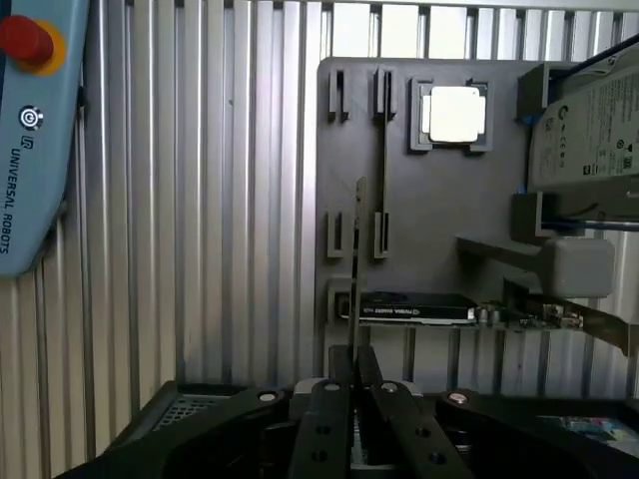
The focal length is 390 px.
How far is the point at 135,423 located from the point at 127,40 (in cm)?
29.7

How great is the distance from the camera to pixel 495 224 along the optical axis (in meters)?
0.32

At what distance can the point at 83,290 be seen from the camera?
33.2 cm

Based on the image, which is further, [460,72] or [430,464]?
[460,72]

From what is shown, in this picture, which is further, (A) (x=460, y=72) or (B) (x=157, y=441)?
(A) (x=460, y=72)

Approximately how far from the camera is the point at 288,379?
1.115ft

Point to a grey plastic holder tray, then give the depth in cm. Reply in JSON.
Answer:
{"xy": [439, 219], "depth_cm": 32.2}

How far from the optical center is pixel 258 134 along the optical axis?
12.74 inches

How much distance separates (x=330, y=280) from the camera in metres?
0.33

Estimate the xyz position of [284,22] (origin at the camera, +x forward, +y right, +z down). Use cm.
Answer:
(31.9, -2.8, -18.1)

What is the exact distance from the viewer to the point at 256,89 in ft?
1.06

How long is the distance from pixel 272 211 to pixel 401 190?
10.8 centimetres

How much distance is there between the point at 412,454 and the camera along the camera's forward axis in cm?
7.5

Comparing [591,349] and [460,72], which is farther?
[591,349]

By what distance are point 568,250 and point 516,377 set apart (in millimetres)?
204

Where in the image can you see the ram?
(357, 259)

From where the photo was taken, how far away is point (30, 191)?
0.28 meters

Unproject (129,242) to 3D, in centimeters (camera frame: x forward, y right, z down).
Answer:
(32.9, -15.9, -0.1)

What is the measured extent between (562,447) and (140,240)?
323mm
